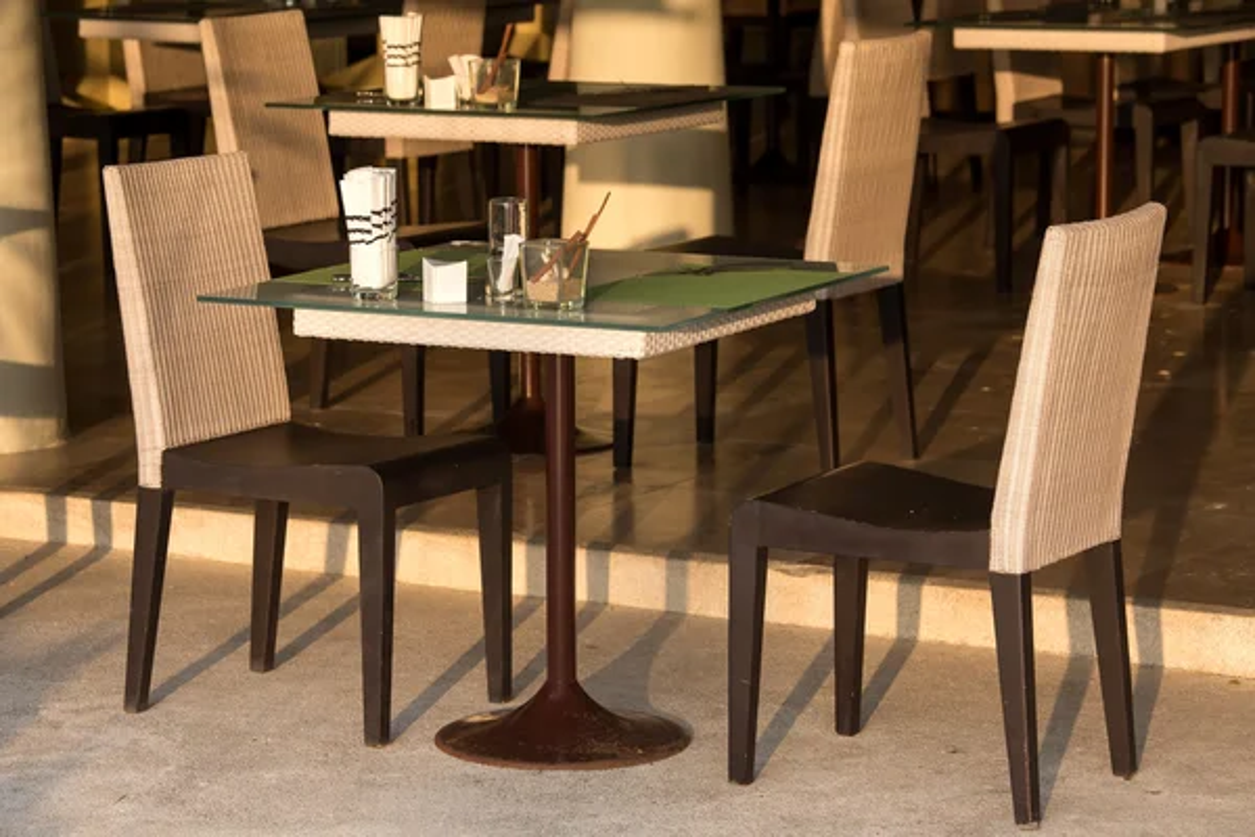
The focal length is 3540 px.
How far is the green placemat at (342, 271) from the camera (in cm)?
602.3
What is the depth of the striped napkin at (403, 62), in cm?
808.7
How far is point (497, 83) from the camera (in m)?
7.817
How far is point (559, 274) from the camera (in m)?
5.446
